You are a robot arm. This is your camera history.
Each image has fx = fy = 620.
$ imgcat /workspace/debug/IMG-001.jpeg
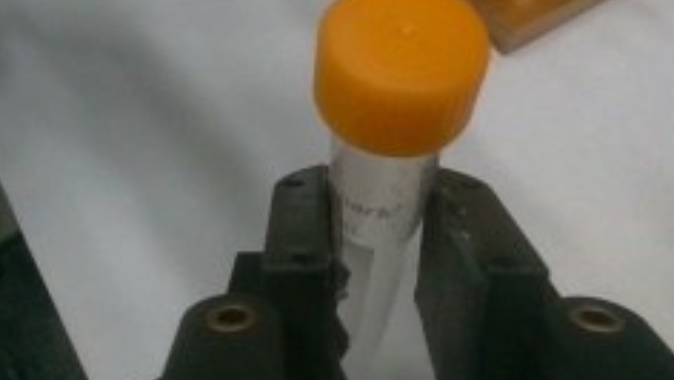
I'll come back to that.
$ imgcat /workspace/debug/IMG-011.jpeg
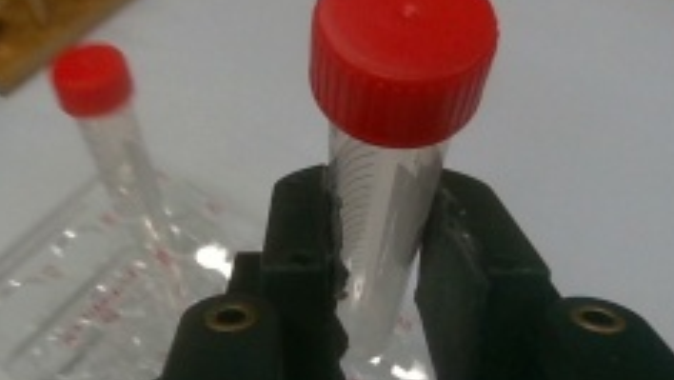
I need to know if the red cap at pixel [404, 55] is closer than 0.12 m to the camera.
yep
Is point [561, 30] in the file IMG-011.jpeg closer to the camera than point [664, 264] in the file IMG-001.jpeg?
nope
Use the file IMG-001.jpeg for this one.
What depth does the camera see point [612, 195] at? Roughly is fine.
0.24 m
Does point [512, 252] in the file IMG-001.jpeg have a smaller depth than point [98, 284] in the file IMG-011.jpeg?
yep
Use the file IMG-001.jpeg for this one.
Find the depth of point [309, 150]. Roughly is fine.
0.24 m
